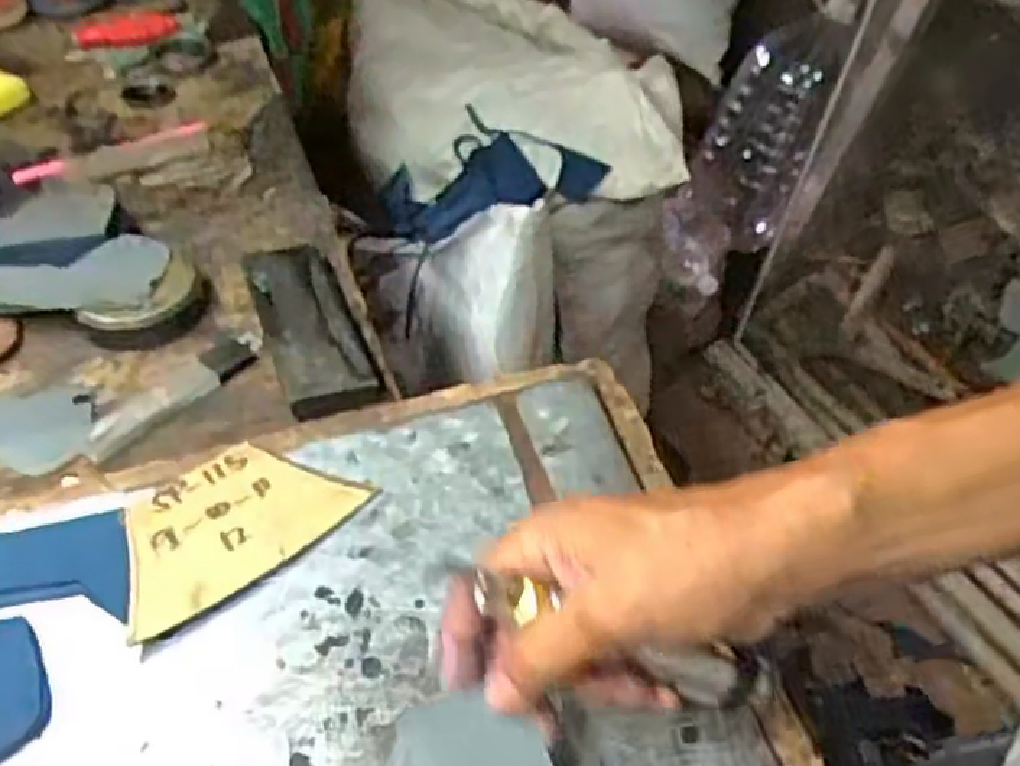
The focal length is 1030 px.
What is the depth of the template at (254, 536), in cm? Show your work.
Opposite edges: (127, 638), (374, 489)
Actual span ~ 13.8 cm
Span in pixels = sqrt((374 - 127)**2 + (638 - 489)**2) = 288 px
Distance from the camera = focal length * actual span / span in pixels = 1030 * 13.8 / 288 = 49.4 cm
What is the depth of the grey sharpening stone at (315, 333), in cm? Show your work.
Opposite edges: (276, 250), (343, 410)
Actual span ~ 10.6 cm
Span in pixels = sqrt((343 - 276)**2 + (410 - 250)**2) = 173 px
Distance from the camera = focal length * actual span / span in pixels = 1030 * 10.6 / 173 = 63.1 cm
